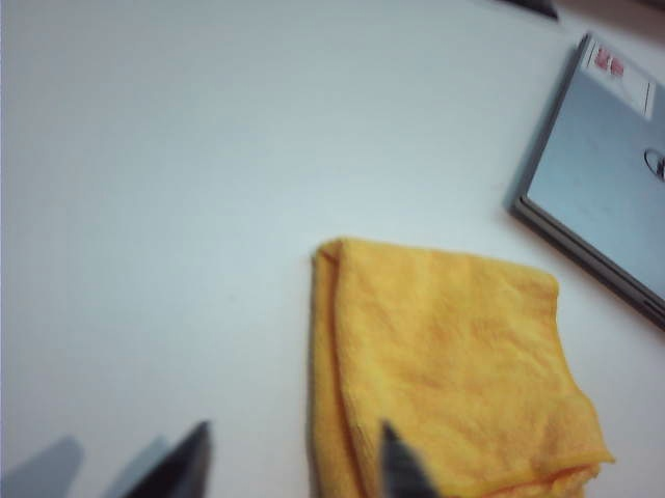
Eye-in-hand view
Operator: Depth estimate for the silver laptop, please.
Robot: 38.8 cm
